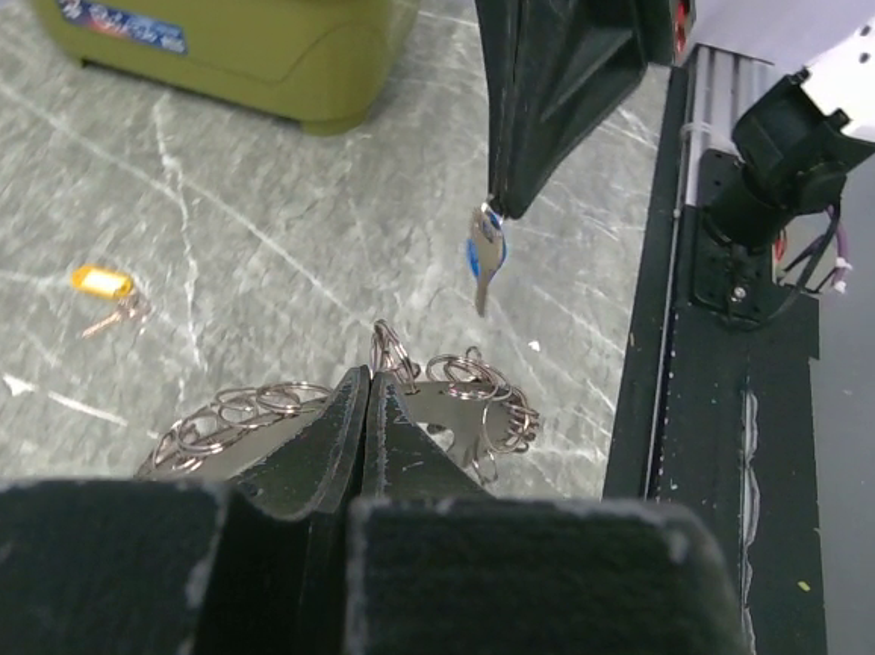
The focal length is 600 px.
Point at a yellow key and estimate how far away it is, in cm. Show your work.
Position in the image: (91, 280)
Edges: (72, 275), (132, 290)
Span in the image = sqrt((132 - 72)^2 + (290 - 275)^2) = 62 px
True span: about 5.1 cm
Distance = focal length * true span / span in the image = 600 * 5.1 / 62 = 49.4 cm
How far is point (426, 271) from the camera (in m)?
0.50
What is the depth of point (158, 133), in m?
0.56
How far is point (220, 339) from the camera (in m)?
0.45
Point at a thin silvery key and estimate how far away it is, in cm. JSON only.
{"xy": [485, 229], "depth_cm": 23.3}
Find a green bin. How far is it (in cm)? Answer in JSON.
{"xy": [294, 46], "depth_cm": 47.2}
